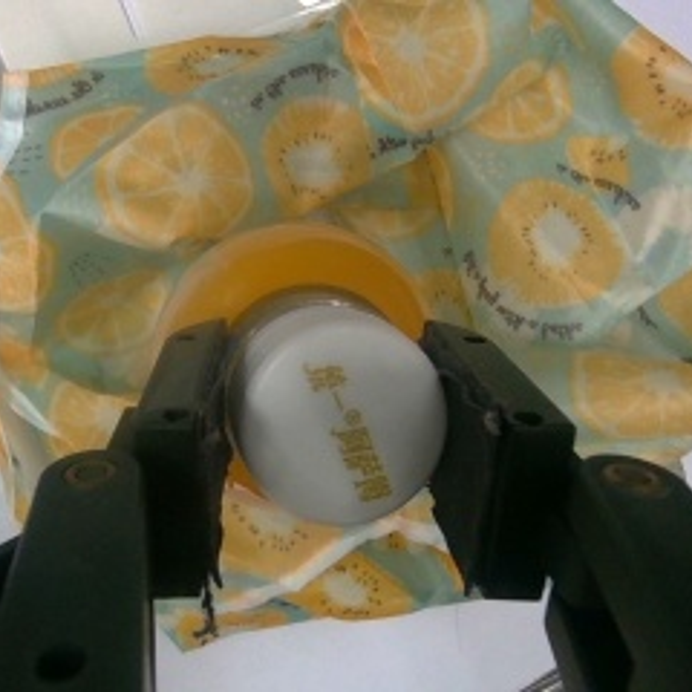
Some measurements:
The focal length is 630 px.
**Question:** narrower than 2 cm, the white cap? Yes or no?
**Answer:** No

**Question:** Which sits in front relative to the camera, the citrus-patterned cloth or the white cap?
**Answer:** The white cap

